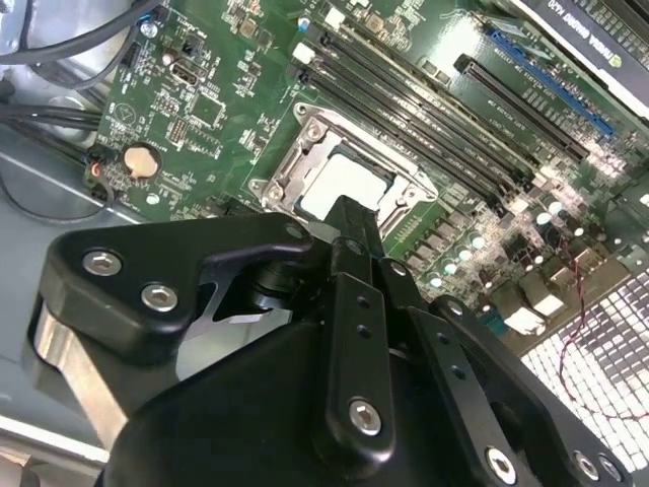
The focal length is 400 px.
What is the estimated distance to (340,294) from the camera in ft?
0.298

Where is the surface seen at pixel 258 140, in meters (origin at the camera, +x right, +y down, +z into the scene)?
(-0.039, -0.060, 0.239)

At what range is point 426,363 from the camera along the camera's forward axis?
84 millimetres

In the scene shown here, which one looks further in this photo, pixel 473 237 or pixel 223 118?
pixel 473 237

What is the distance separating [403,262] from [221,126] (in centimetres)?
14.9

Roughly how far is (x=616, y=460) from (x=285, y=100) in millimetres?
206

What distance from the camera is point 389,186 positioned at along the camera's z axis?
24.5cm

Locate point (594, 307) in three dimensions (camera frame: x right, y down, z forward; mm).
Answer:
(169, 41, 247)

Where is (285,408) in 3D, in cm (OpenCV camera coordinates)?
(-0.6, 2.8, 6.6)

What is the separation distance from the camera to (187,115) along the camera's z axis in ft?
0.762

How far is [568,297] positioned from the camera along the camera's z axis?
0.264 metres

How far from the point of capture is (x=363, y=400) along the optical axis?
0.216 ft

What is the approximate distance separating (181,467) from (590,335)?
0.264m

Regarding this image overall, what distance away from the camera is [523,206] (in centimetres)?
23.3

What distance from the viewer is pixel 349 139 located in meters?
0.231

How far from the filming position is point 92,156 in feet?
0.761

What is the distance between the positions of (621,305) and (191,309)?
258 millimetres

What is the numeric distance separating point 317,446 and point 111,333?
38 mm

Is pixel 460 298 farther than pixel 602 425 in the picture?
Yes

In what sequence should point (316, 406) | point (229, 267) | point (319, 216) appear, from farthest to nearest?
point (319, 216)
point (229, 267)
point (316, 406)

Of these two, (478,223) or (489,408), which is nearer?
(489,408)

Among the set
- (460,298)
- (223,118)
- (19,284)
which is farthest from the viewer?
(460,298)

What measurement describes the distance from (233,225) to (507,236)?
22.2 cm
